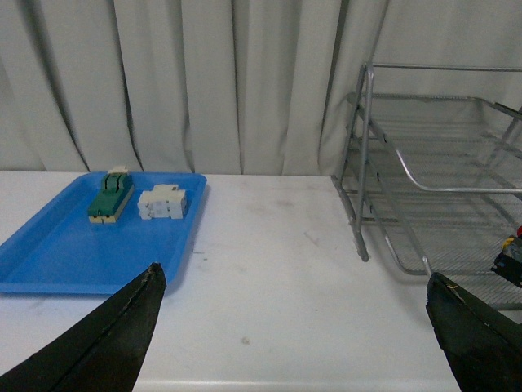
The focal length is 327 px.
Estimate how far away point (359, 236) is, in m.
0.54
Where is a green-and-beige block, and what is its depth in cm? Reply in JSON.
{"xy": [110, 199], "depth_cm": 58.6}
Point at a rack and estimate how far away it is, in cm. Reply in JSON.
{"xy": [367, 163], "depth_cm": 51.2}
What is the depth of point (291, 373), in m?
0.34
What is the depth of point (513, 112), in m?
0.56
